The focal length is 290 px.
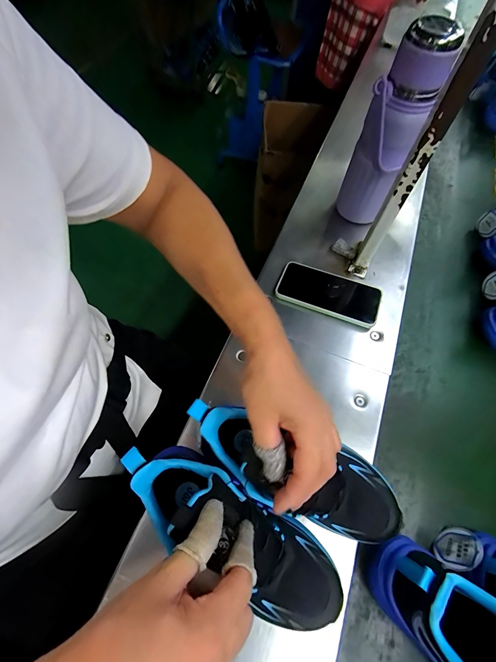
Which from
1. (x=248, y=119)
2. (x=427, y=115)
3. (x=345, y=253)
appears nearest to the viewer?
(x=427, y=115)

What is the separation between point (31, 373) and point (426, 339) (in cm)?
49.6

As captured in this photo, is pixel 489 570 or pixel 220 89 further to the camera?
pixel 220 89

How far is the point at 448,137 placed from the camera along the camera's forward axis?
2.489 feet

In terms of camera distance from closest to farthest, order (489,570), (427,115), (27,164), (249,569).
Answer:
(27,164) < (249,569) < (489,570) < (427,115)

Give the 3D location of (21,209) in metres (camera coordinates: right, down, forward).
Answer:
(-0.121, -0.065, 0.155)

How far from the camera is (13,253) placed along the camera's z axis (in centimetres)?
15.8

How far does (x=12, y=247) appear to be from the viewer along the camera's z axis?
0.516ft

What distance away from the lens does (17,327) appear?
167mm

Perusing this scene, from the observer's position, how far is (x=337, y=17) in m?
1.049

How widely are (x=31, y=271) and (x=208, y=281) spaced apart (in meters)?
0.135

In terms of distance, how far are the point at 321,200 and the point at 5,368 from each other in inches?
22.79

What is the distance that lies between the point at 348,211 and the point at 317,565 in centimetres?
53.6

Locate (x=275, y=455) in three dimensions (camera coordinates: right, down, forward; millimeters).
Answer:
(22, 99, 231)

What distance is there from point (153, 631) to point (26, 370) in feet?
0.536

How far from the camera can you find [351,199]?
525 millimetres

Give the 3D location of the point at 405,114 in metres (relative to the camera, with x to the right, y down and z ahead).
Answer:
(0.210, -0.289, 0.387)

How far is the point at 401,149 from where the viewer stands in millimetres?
430

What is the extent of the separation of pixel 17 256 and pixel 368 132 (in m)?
0.492

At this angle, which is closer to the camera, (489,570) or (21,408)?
(21,408)

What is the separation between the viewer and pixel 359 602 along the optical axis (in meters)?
0.317

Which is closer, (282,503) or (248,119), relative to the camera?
(282,503)

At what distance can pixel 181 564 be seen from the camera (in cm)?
19.6
